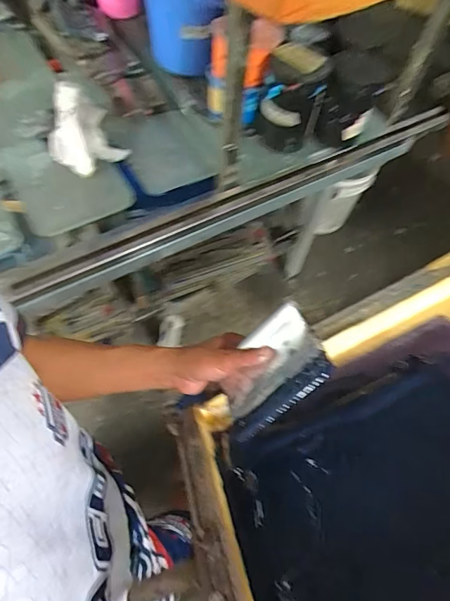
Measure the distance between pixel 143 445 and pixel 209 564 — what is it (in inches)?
37.52

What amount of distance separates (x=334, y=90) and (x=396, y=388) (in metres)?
0.529

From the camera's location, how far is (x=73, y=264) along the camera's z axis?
2.266ft

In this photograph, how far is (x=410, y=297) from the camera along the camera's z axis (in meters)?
0.509

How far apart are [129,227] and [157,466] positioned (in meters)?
0.794

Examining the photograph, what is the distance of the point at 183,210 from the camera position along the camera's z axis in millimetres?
752

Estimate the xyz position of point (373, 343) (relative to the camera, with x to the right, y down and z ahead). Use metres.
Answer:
(0.189, 0.055, 0.513)

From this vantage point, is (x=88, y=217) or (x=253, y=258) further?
(x=253, y=258)

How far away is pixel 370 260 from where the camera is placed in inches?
64.01

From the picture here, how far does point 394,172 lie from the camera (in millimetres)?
1834

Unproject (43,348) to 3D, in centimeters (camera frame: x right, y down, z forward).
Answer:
(-20.6, 5.4, 45.5)

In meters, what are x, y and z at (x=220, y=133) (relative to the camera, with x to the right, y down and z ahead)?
(-0.010, -0.348, 0.839)

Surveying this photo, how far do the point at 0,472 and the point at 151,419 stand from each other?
110.8 cm

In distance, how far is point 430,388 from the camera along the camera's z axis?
0.445 meters

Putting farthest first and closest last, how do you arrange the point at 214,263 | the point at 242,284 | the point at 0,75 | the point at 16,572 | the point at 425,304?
the point at 242,284, the point at 214,263, the point at 0,75, the point at 425,304, the point at 16,572

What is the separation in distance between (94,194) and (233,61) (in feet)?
1.173

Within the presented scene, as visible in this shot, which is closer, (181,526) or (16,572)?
(16,572)

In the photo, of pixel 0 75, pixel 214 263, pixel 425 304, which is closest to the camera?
pixel 425 304

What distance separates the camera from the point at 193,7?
2.546ft

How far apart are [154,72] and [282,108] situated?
0.379 m

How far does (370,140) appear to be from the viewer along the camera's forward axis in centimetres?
87.6

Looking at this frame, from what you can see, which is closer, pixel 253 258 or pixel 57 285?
pixel 57 285

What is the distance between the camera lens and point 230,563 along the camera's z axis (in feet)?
1.191
